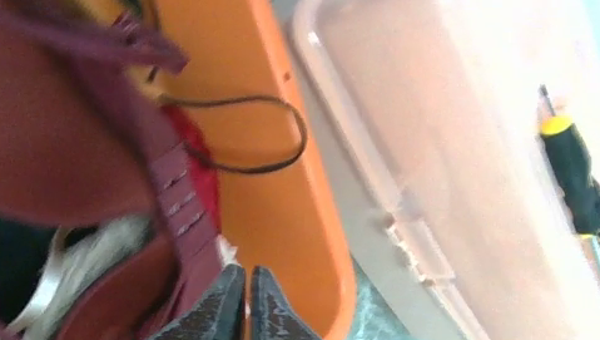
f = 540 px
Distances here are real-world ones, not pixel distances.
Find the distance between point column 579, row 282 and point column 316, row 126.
About 23.9cm.
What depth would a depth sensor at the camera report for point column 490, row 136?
About 35.3cm.
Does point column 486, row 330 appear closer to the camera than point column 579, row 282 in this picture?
No.
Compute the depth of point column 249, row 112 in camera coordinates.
About 36.3cm.
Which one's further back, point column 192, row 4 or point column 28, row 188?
Point column 192, row 4.
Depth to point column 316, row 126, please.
About 41.8cm.
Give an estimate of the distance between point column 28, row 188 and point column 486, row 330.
About 42.7cm.
